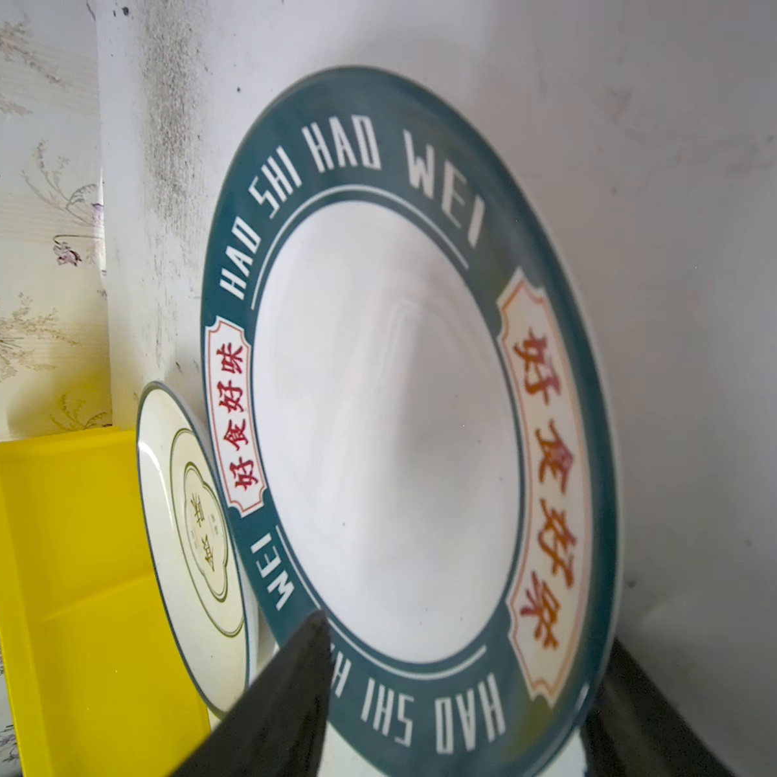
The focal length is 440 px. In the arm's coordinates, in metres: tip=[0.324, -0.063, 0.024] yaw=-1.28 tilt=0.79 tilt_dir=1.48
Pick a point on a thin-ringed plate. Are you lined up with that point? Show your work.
Thin-ringed plate: pixel (207, 594)
Going straight down, the gripper lands at: (483, 599)
Gap right in the image ~ -0.227 m
Gap up in the image ~ -0.112 m
Image right, in the arm's axes = (cos(yaw), sin(yaw)) = (cos(-1.28), sin(-1.28)) = (0.287, -0.958)
Image up, in the arm's axes = (-sin(yaw), cos(yaw)) = (0.958, 0.287)
Move = gap right * image right + gap up * image up = -0.227 * (0.287, -0.958) + (-0.112) * (0.958, 0.287) = (-0.172, 0.185) m
New position = tip + move = (0.324, -0.063) + (-0.172, 0.185) = (0.152, 0.122) m
Length of the move = sqrt((-0.172)**2 + 0.185**2) = 0.253 m
Lined up (within 0.02 m)? 0.253 >= 0.02, so no
